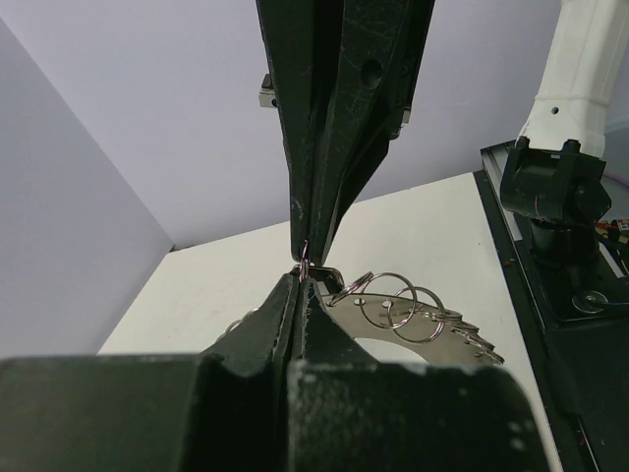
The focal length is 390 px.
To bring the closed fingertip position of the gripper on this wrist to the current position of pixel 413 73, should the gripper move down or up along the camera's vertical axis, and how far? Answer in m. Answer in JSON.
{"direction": "up", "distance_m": 0.092}

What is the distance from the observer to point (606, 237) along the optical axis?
17.91 inches

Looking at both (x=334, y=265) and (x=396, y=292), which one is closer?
(x=396, y=292)

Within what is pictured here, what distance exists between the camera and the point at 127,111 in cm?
76.7

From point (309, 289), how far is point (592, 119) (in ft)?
1.17

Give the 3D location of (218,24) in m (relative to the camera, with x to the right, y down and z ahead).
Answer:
(-0.156, -0.360, 0.638)

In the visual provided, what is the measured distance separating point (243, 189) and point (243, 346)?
2.560 feet

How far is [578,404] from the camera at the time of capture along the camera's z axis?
33.2cm

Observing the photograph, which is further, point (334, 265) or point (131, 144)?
point (131, 144)

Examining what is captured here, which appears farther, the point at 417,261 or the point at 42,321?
the point at 42,321

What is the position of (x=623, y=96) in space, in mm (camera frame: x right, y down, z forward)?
(485, -223, 595)

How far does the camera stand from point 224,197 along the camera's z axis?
861mm

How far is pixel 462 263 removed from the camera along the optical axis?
51.8 cm

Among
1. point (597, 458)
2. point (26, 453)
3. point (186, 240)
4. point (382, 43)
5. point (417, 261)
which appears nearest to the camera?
point (26, 453)

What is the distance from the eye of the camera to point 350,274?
0.59m

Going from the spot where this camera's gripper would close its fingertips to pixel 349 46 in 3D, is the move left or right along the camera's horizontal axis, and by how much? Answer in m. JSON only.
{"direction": "right", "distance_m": 0.018}

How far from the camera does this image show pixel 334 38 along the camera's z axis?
146 millimetres

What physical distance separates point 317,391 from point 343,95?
0.13 meters

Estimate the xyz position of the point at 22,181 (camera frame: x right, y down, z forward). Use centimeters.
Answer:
(-50.3, -10.2, 66.1)

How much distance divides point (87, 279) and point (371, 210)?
1.835ft

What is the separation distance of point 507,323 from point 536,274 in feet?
0.24

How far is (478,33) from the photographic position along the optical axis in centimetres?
58.4

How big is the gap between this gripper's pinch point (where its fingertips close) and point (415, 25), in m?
0.11

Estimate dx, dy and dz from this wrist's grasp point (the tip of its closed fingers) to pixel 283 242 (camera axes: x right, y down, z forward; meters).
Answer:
(-0.051, -0.013, 0.602)

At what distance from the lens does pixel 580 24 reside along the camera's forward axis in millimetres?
341

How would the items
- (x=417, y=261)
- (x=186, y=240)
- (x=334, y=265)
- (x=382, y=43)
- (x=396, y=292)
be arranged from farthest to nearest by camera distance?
(x=186, y=240) > (x=334, y=265) > (x=417, y=261) > (x=396, y=292) > (x=382, y=43)

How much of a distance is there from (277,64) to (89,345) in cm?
75.2
